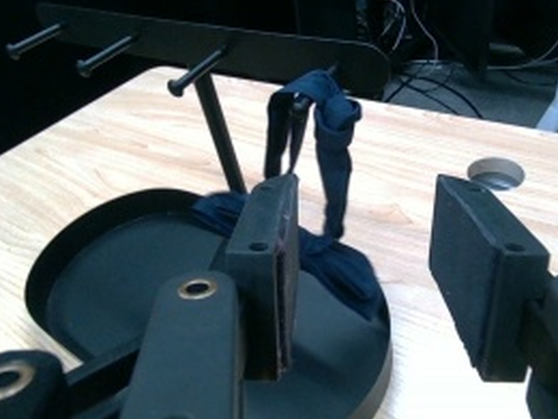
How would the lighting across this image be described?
The tabletop is brightly lit, while the background at the upper left is very dark.
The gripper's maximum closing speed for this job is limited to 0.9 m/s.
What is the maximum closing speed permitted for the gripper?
0.9 m/s
What's the depth to the cloth at pixel [335, 121], in mm?
194 mm.
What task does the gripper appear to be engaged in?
Handling a fabric item at a rack
In terms of distance from the camera, by what margin does the point at [415, 56] exceed the tray at pixel [91, 263], in mm?
1404 mm.
closest to cam between the point at [498, 35] and the point at [363, 207]?
The point at [363, 207].
For this image, determine the depth of the rack at pixel [198, 41]. [mm]
254 mm.
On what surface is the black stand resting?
A light wood-grain tabletop
